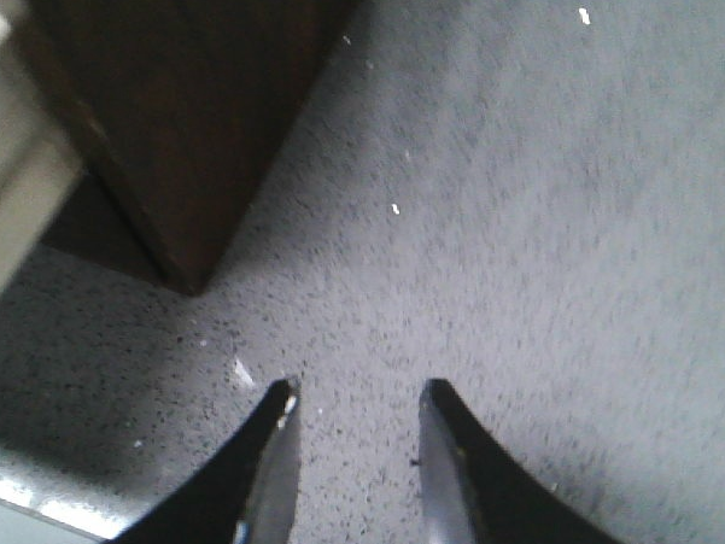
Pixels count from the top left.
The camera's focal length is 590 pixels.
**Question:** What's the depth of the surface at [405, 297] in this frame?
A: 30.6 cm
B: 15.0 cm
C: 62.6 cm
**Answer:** A: 30.6 cm

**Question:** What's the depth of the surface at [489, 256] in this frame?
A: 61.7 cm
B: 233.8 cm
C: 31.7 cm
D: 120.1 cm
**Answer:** C: 31.7 cm

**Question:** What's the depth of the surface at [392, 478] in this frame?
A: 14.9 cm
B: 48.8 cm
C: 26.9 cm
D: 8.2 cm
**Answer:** C: 26.9 cm

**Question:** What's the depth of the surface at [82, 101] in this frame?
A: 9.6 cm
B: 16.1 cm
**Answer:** B: 16.1 cm

